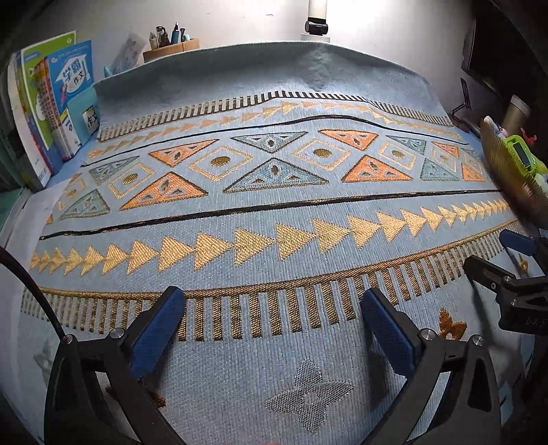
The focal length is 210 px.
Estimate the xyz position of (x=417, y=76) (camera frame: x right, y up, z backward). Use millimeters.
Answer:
(306, 318, -270)

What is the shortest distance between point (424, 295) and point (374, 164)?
0.443 feet

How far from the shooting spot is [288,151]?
0.20 m

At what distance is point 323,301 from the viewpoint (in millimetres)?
111

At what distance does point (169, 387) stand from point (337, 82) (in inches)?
16.15

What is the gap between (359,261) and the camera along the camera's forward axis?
125 mm

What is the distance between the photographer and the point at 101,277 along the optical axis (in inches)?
4.53

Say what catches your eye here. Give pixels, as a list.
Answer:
- wooden pen holder [171,47]
- cup [517,114]

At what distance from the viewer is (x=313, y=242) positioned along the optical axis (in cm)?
13.4

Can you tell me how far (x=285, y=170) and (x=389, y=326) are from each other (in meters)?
0.14

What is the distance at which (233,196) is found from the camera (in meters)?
0.16

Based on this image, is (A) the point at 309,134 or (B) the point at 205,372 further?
(A) the point at 309,134

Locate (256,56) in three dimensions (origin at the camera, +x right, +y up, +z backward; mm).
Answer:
(-21, 241, -221)

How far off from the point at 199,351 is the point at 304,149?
19.1 centimetres

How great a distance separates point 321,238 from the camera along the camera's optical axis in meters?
0.14

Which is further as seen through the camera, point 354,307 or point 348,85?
point 348,85

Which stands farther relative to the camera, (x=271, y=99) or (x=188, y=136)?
(x=271, y=99)

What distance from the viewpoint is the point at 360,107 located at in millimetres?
239
